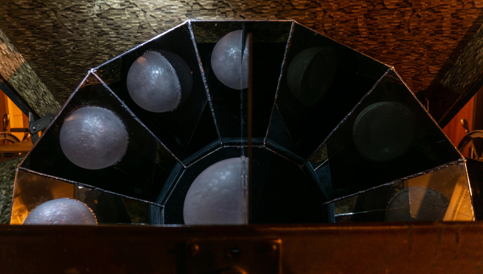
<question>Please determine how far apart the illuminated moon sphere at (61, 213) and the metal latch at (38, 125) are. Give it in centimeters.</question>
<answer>14.8 centimeters</answer>
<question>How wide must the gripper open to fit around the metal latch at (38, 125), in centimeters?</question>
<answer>2.7 centimeters</answer>
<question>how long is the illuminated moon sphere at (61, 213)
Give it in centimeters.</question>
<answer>7.4 centimeters</answer>
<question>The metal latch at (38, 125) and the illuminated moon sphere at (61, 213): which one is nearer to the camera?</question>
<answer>the illuminated moon sphere</answer>
